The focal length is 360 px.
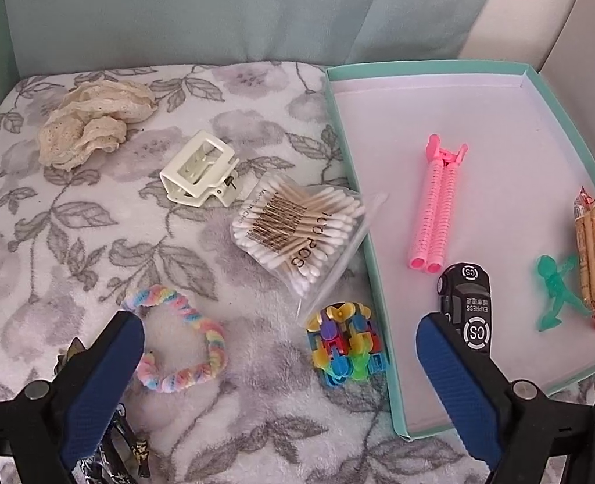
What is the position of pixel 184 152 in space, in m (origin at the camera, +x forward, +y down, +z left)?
(0.242, -0.063, 0.081)

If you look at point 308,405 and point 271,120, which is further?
point 271,120

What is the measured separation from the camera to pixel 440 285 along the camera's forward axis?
0.727 ft

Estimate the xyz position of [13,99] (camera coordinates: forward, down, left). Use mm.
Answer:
(298, -164, 336)

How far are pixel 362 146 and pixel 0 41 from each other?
419 millimetres

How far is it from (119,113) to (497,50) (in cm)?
42.3

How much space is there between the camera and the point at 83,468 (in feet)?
0.46

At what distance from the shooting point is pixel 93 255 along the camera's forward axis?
0.23m

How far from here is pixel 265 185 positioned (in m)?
0.24

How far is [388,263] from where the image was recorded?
23.7 cm

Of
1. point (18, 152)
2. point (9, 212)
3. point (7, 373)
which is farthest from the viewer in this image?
point (18, 152)

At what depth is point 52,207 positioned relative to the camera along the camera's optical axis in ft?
0.79

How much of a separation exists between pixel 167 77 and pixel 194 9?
8.0 cm

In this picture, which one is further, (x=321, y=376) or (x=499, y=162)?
(x=499, y=162)

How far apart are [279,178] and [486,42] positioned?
0.32 metres

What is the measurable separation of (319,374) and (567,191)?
0.27m

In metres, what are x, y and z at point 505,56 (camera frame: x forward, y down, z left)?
(0.344, -0.222, -0.263)

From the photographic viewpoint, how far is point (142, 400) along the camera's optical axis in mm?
182

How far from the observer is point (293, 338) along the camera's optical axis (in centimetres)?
21.2

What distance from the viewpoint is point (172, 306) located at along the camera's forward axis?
0.21m

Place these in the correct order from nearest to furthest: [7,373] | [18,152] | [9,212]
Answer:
[7,373] < [9,212] < [18,152]

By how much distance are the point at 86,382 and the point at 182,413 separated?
5.19 inches

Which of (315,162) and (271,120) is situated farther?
(271,120)
